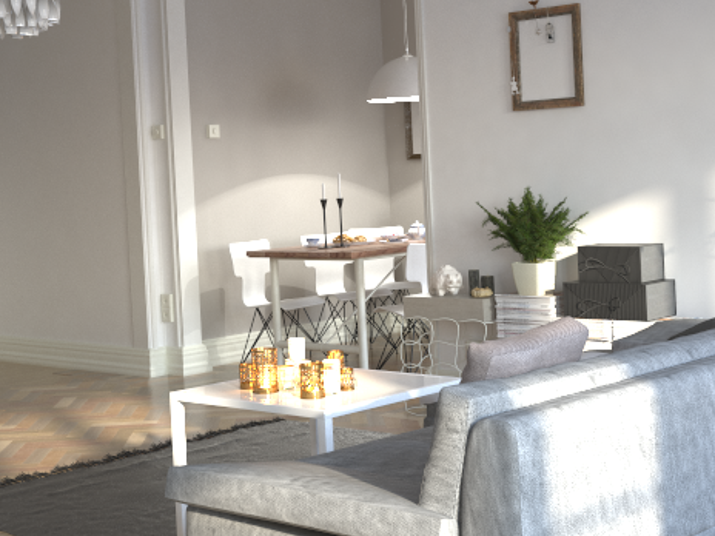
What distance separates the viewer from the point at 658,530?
3.18 metres

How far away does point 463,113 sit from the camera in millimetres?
6710

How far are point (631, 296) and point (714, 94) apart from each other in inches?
36.5

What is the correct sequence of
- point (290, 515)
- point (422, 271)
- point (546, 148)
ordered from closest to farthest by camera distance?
point (290, 515) < point (546, 148) < point (422, 271)

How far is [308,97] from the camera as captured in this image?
9.30 meters

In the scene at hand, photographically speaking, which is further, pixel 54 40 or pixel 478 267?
pixel 54 40

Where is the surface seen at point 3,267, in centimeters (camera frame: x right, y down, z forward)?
(-243, -1, 936)

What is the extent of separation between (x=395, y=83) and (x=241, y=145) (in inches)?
47.9

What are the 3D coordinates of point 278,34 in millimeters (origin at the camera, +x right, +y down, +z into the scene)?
(-531, -1563, 9078)

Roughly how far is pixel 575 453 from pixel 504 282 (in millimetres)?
3728

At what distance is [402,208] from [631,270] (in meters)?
4.04

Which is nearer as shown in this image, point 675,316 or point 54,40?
point 675,316

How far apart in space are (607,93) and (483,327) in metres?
1.34

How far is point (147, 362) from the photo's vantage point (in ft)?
27.3

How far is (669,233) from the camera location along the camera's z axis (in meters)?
6.00

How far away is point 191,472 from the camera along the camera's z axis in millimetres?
3424

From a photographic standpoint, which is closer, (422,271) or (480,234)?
(480,234)

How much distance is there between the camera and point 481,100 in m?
6.63

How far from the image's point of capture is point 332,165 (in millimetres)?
9480

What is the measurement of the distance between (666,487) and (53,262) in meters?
6.39

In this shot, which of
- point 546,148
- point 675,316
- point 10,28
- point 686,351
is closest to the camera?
point 686,351

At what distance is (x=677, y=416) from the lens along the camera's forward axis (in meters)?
3.23

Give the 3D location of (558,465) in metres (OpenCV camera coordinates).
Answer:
(0.42, 0.41, 2.88)
